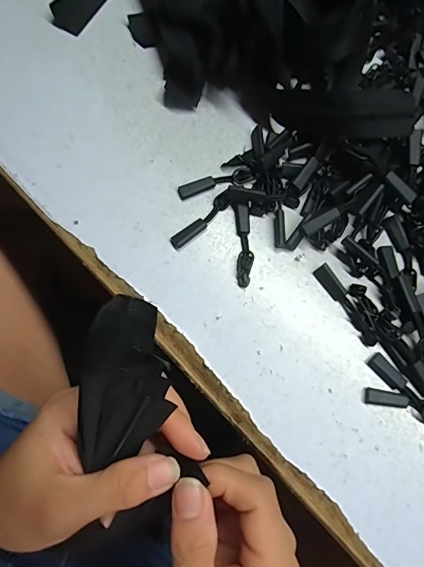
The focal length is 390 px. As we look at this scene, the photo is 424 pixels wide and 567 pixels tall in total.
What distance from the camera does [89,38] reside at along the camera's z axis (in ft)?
0.954

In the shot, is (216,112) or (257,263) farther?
(216,112)

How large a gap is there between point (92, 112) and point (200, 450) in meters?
0.232

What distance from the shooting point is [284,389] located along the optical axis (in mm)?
231

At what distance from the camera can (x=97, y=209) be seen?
25.9 centimetres

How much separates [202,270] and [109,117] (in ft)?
0.420

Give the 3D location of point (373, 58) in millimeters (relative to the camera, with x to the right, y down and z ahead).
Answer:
(118, -163, 291)

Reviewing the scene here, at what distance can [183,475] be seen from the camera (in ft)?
0.589

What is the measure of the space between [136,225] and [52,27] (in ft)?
0.558

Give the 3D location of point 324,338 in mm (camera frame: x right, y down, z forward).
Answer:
(69, 34, 240)

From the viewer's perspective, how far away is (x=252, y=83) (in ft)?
0.840

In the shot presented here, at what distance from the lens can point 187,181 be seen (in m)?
0.261

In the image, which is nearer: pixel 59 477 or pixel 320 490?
pixel 59 477

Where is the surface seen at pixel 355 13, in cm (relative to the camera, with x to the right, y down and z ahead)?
(8.8, -16.5, 24.5)

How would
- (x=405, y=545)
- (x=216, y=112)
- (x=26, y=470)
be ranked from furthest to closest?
(x=216, y=112), (x=405, y=545), (x=26, y=470)

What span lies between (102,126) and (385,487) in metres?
0.289

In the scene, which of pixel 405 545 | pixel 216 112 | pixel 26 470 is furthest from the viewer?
pixel 216 112

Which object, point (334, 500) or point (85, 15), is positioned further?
point (85, 15)

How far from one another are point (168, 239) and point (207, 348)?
0.243 ft

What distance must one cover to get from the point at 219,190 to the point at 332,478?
0.617ft

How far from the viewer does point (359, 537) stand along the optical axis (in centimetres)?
21.1

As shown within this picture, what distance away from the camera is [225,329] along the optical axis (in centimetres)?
23.9

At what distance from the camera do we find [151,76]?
0.283 m
